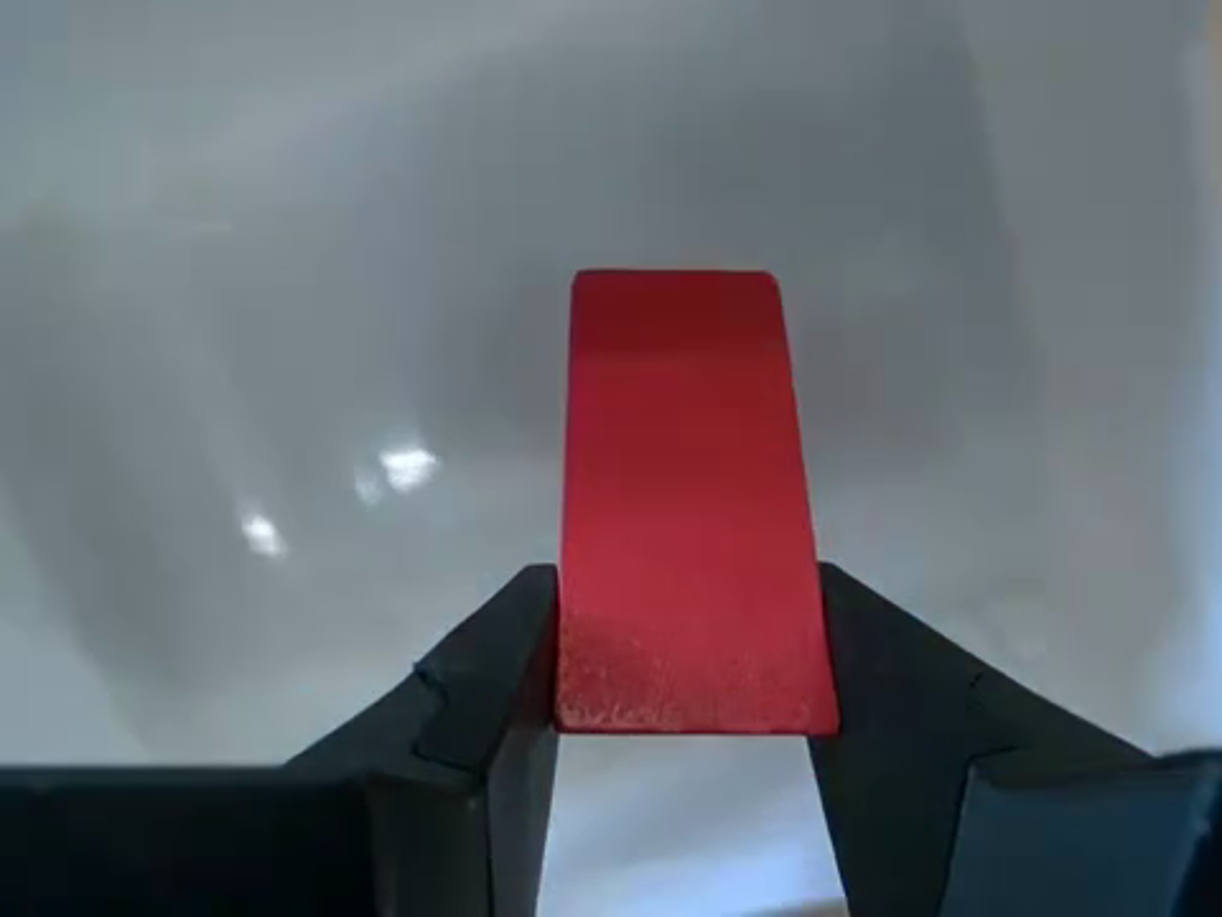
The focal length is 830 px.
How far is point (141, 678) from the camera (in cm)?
16.9
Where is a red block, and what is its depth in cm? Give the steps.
Pixel: (691, 610)
Endpoints: (563, 501), (805, 501)
Size in the image = 805 - 563 = 242 px
Actual size: about 2.9 cm
Distance from the camera = focal length * actual size / size in the image = 830 * 2.9 / 242 = 9.9 cm
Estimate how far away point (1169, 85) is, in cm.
12.9
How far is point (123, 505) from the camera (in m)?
0.158
